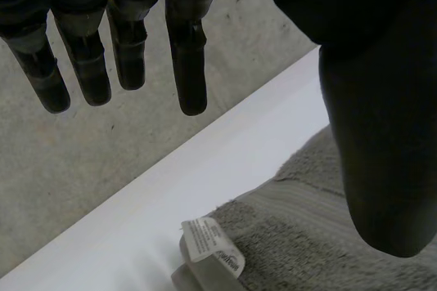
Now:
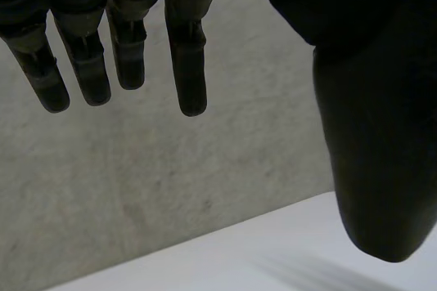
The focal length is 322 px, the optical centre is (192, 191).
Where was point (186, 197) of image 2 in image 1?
[261, 25]
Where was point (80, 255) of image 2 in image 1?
[177, 118]
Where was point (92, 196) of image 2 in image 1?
[166, 50]
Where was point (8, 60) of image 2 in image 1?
out of view
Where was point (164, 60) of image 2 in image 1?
out of view
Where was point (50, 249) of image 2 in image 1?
[147, 119]
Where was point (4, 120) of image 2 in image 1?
out of view
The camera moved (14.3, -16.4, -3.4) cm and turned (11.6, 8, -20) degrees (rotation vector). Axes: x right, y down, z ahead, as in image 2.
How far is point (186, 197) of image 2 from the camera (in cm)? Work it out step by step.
Match in image 1: (261, 25)
Lens distortion: small
With the camera's turn undone = (261, 25) rotated by (-11.6, -8, 20) degrees = (249, 125)
Shift in y = 125 − 197 = -72 px
Pixels from centre = 125 − 191 = -66 px
Depth = (focal length × move down − pixels from centre × move ahead) ÷ shift = (322 × (-16.4) − (-66) × (-3.4)) ÷ (-72) = (-5280.8 − 224.4) ÷ (-72) = -5505.2 ÷ (-72) = 76.5 cm
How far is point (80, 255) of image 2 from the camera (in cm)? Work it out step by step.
Match in image 1: (177, 118)
Lens distortion: small
With the camera's turn undone = (177, 118) rotated by (-11.6, -8, 20) degrees = (148, 174)
Shift in y = 174 − 255 = -81 px
Pixels from centre = 174 − 191 = -17 px
Depth = (focal length × move down − pixels from centre × move ahead) ÷ shift = (322 × (-16.4) − (-17) × (-3.4)) ÷ (-81) = (-5280.8 − 57.8) ÷ (-81) = -5338.6 ÷ (-81) = 65.9 cm
